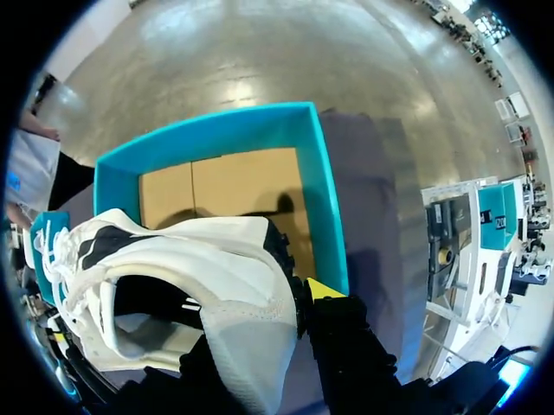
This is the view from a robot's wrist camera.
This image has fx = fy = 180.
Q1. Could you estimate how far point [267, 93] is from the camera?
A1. Depth: 1.164 m.

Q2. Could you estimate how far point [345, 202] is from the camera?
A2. Depth: 0.352 m.

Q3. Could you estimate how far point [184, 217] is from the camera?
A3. Depth: 0.308 m.

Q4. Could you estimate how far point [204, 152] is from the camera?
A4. Depth: 0.289 m.

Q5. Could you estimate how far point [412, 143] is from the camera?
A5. Depth: 1.289 m.

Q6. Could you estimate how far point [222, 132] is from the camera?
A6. Depth: 0.237 m.

